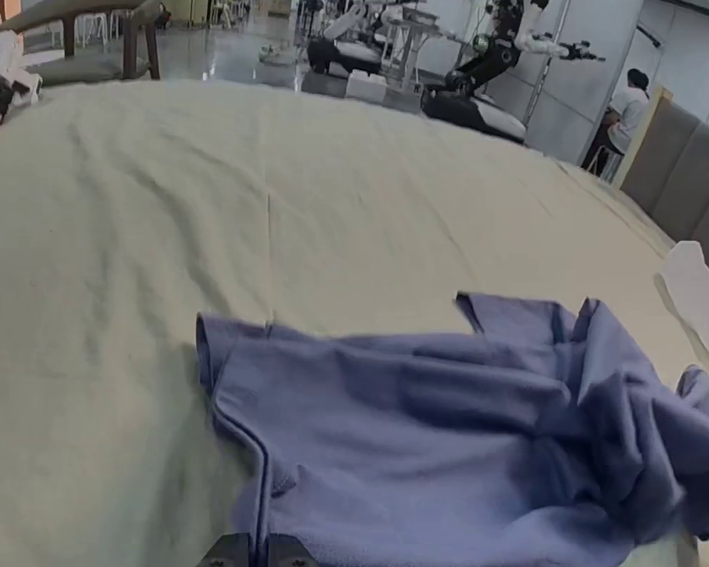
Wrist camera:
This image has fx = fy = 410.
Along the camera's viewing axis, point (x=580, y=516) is 20.0 cm out.
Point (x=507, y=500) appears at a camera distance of 21.2 cm.
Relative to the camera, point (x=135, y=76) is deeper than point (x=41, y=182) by 67.8 cm.
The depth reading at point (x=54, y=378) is 19.7 cm.
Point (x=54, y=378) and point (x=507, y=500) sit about 29.2 cm from each other.
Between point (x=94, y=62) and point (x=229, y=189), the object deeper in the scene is point (x=94, y=62).
